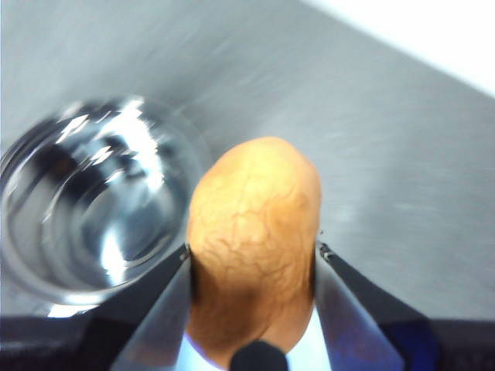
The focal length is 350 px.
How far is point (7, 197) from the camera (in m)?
0.380
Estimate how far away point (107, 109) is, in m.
0.414
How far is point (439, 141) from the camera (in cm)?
56.5
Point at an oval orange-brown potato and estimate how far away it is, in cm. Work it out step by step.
Position in the image: (255, 209)
Edge pixels: (190, 247), (312, 257)
Apparent span = sqrt((312 - 190)^2 + (257 - 247)^2) = 122 px
Real span: about 4.1 cm
Depth = focal length * real span / apparent span = 350 * 4.1 / 122 = 11.8 cm
